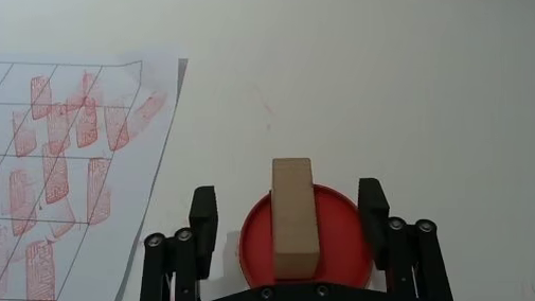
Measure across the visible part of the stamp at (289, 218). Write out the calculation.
Physical size ≈ 1.7 cm
Edge pixels: (272, 219), (316, 217)
Apparent size = sqrt((316 - 272)^2 + (219 - 217)^2) = 44 px
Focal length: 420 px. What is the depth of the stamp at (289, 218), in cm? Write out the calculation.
Depth = focal length * physical size / apparent size = 420 * 1.7 / 44 = 16.2 cm
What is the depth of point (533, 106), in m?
0.27
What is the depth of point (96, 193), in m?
0.23
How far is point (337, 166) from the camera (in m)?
0.24
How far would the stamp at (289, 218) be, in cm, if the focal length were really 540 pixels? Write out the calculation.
Depth = focal length * physical size / apparent size = 540 * 1.7 / 44 = 20.9 cm
